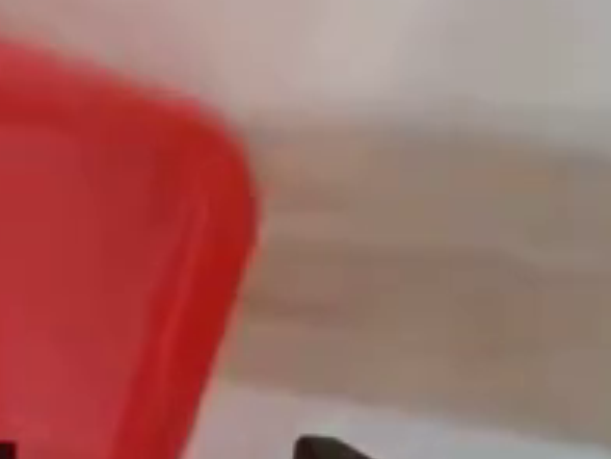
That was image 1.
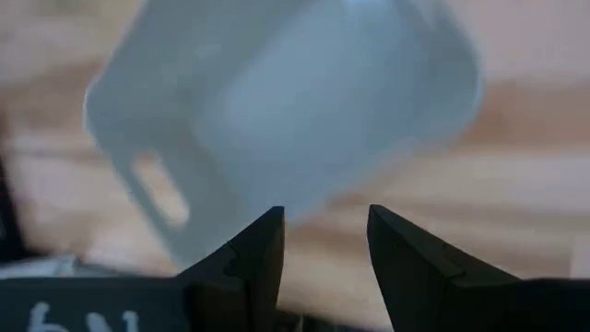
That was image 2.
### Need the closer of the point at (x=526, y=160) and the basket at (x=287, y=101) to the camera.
point at (x=526, y=160)

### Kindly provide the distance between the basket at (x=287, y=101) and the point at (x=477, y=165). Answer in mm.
137

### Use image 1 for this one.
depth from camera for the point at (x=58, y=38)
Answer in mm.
143

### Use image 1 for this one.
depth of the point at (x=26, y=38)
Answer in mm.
143

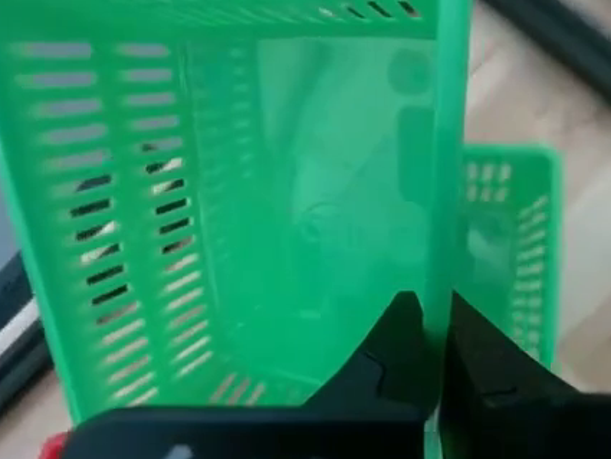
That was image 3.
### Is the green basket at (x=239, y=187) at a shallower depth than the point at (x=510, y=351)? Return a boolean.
false

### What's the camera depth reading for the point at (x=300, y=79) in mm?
176

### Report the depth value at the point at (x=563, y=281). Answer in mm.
233

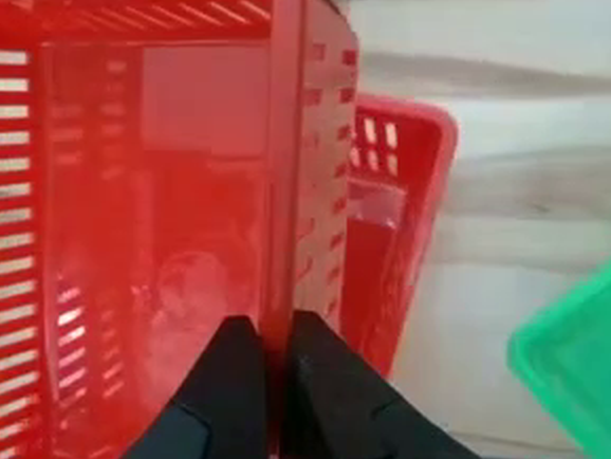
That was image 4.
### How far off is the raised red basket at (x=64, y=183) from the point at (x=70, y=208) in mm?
7

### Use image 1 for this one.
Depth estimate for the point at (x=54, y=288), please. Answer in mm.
134

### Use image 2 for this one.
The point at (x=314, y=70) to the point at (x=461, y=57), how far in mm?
93

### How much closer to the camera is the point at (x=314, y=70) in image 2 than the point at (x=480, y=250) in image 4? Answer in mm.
57

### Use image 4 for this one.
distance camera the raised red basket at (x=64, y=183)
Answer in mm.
172

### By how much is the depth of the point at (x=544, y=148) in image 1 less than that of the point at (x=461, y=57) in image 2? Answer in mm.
39

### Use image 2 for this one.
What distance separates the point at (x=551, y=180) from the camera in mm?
180

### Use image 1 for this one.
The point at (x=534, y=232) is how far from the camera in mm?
145

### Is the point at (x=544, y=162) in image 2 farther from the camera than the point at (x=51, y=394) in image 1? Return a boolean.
true

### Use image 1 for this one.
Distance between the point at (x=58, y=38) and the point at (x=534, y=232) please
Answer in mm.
70

